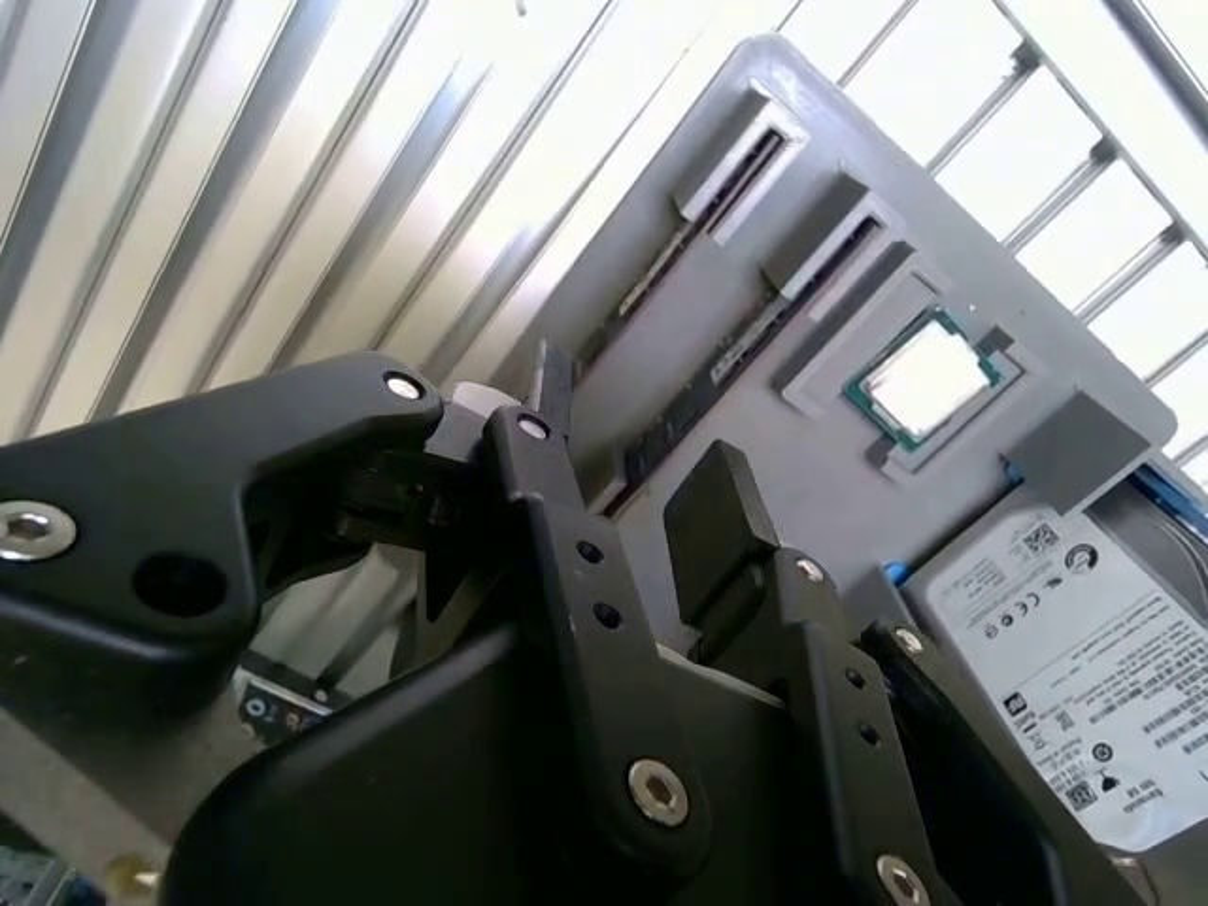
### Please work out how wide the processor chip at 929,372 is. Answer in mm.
36mm

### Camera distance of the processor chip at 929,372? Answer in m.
Looks like 0.231m.

